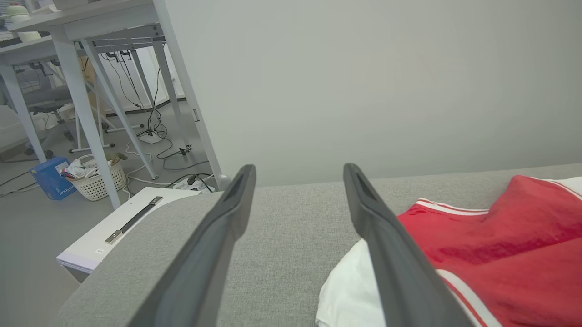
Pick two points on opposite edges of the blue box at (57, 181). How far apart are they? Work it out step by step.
Actual span ≈ 21.0 cm
Endpoints: (46, 161), (65, 196)
Span in pixels = √((65 - 46)² + (196 - 161)²) = 40 px
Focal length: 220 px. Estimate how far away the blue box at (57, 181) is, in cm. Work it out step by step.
Depth = focal length × actual span / span in pixels = 220 × 21.0 / 40 = 115.5 cm
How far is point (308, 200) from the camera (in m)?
0.347
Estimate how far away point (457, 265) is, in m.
0.201
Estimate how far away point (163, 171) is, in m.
1.296
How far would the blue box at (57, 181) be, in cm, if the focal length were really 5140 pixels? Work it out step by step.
Depth = focal length × actual span / span in pixels = 5140 × 21.0 / 40 = 2698.5 cm
